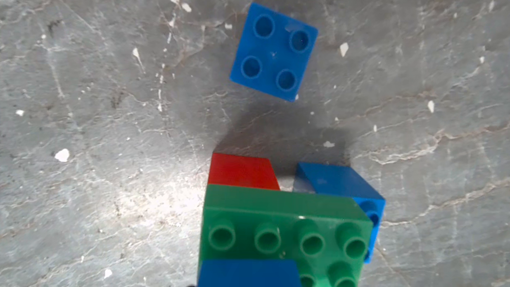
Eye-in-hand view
Cropping slivers off the image's lower edge, which object is lost sooner, the blue lego brick near (278, 41) or the green brick near (311, 228)?
the green brick

If the photo were flipped upside down, which of the green brick near (311, 228) or the blue lego brick near (278, 41) would end up nearer the bottom edge?
the blue lego brick

